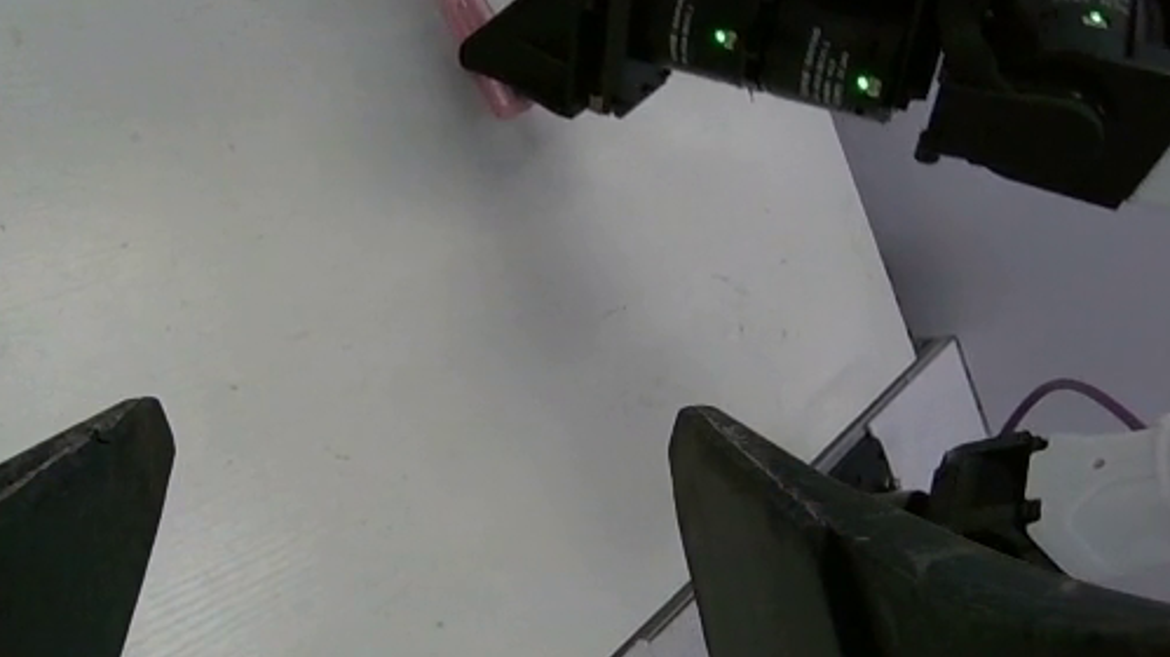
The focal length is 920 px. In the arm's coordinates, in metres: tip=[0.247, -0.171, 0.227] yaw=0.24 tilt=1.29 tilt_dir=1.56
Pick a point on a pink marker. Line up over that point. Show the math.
Pink marker: at (463, 5)
Where the gripper would land: (20, 518)
Error right in the picture: about 0.171 m
Error up in the picture: about 0.268 m
Picture right, in the arm's axes = (cos(yaw), sin(yaw)) = (cos(0.24), sin(0.24)) = (0.971, 0.238)
Picture up, in the arm's axes = (-sin(yaw), cos(yaw)) = (-0.238, 0.971)
Move = error right * picture right + error up * picture up = 0.171 * (0.971, 0.238) + 0.268 * (-0.238, 0.971) = (0.102, 0.301) m
New position = tip + move = (0.247, -0.171) + (0.102, 0.301) = (0.349, 0.130) m
Length of the move = sqrt(0.102^2 + 0.301^2) = 0.318 m
Already lined up (within 0.02 m)? 0.318 >= 0.02, so no
